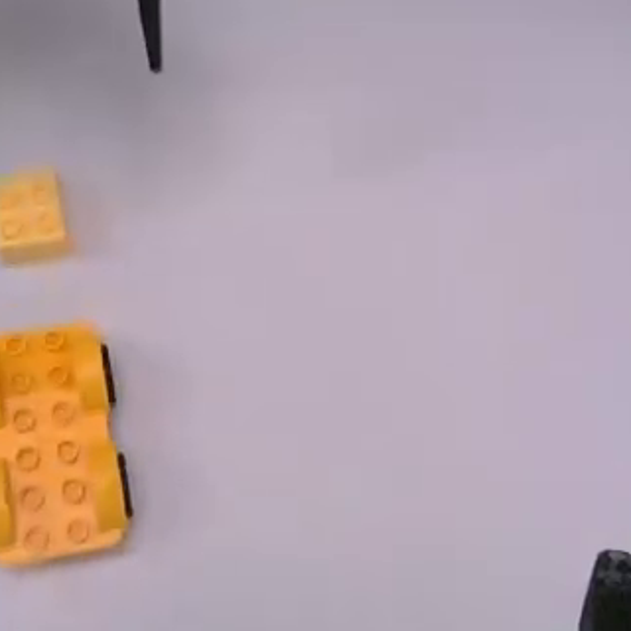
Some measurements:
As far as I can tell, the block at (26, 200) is 357 millimeters from the camera.
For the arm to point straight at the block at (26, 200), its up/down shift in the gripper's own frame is 35 millimeters down.
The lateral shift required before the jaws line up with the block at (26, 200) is 85 millimeters to the left.
